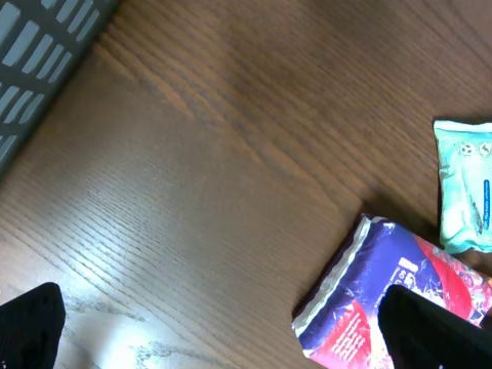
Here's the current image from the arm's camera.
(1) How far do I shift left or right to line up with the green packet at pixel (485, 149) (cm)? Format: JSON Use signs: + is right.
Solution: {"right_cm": 24.5}
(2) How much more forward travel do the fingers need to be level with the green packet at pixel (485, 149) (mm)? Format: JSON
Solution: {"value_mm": 216}
